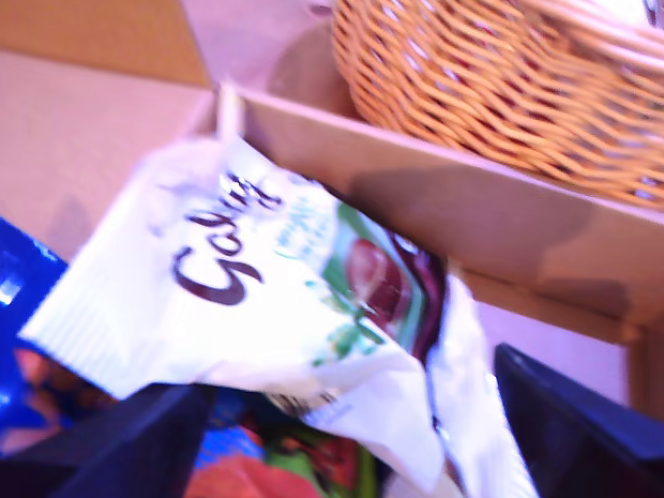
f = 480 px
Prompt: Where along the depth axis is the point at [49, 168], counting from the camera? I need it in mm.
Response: around 225 mm

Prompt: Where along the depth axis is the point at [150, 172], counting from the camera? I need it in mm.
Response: around 151 mm

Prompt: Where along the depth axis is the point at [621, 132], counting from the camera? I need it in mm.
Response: around 164 mm

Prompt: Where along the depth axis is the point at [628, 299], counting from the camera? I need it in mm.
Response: around 213 mm

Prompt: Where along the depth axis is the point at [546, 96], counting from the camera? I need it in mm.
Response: around 164 mm

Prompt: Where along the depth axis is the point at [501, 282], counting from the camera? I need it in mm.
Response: around 229 mm

